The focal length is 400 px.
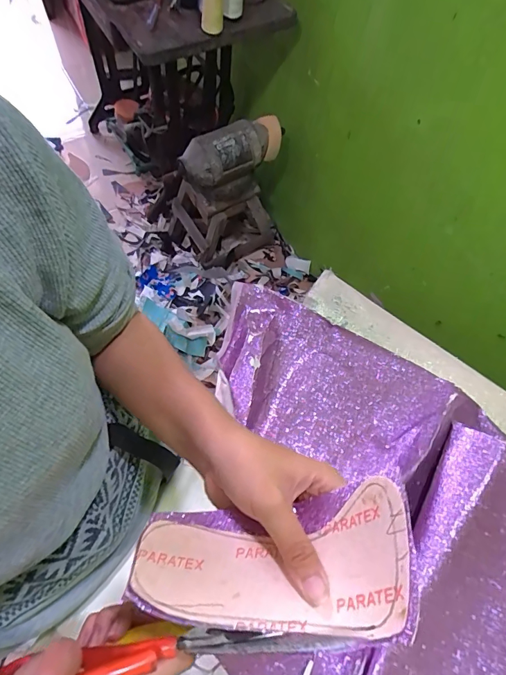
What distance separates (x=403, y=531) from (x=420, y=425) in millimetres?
365

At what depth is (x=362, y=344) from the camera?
1.919ft

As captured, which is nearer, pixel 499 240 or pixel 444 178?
pixel 499 240

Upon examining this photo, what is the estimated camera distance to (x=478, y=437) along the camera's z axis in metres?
0.503

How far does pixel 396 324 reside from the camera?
0.623 m

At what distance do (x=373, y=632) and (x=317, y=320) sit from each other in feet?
1.378

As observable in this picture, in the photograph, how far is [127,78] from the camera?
180.4cm

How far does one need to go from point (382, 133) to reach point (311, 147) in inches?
11.05

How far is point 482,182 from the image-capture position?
3.590ft

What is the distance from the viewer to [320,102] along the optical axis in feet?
3.755

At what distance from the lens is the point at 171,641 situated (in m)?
0.221

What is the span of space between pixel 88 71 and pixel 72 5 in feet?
0.930

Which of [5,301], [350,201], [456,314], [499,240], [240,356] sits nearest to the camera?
[5,301]

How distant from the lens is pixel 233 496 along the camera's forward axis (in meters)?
0.247

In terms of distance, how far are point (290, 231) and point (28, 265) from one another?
5.247 feet

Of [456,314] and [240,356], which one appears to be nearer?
[240,356]

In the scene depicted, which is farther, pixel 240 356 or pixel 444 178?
pixel 444 178

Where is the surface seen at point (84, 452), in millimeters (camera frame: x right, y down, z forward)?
(-129, 88, 309)

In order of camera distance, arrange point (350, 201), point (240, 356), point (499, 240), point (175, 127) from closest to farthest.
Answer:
point (240, 356)
point (499, 240)
point (175, 127)
point (350, 201)

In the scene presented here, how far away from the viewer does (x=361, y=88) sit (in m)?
1.021

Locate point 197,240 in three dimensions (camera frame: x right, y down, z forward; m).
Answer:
(-0.192, -0.336, 1.402)

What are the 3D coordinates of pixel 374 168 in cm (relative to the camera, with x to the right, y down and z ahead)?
(38.1, -53.1, 126.4)

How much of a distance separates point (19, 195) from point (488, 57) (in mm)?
913
